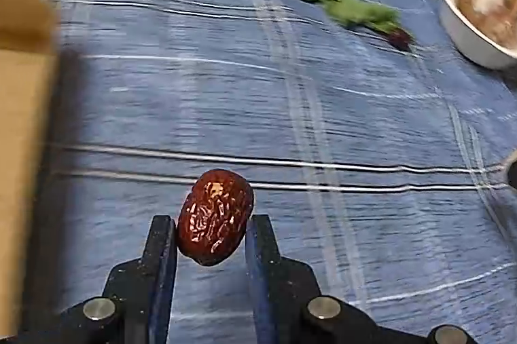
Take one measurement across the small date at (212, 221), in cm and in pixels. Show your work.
Actual size ≈ 2.9 cm
Edge pixels: (198, 262), (230, 171)
Apparent size = √((230 - 198)² + (262 - 171)²) = 96 px
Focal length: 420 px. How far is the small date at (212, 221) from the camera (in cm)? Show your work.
Distance = focal length × actual size / apparent size = 420 × 2.9 / 96 = 12.7 cm
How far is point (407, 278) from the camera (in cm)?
20.6
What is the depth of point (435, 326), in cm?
18.9
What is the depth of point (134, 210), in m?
0.195
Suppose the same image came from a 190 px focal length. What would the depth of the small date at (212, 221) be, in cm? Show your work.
Distance = focal length × actual size / apparent size = 190 × 2.9 / 96 = 5.7 cm
